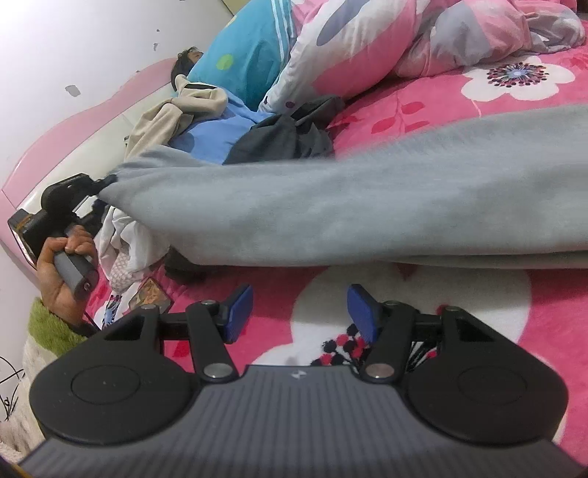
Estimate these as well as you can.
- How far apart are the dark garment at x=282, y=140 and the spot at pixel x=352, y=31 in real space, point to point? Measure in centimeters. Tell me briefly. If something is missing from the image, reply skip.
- Between the dark garment at x=282, y=140 and the spot at pixel x=352, y=31, the distance is 26.9 cm.
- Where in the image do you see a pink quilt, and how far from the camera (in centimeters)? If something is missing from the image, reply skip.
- x=350, y=43, 42.3 cm
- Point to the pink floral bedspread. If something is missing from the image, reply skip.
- x=422, y=99
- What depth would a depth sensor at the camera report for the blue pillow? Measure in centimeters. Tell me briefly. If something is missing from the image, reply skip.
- The camera sees the blue pillow at a depth of 57.7 cm.
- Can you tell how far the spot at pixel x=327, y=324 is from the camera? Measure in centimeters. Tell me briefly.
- The spot at pixel x=327, y=324 sits 20.7 cm from the camera.
